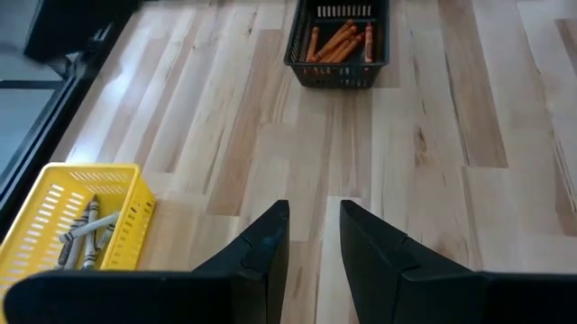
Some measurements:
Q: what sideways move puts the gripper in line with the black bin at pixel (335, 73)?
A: 4.1 cm right
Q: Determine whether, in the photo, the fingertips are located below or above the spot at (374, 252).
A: Above
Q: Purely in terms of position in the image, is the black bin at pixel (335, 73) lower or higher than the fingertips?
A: Higher
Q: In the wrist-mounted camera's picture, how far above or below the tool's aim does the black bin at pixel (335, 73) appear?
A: 4.0 cm up
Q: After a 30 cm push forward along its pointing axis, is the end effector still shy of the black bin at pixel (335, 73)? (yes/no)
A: No
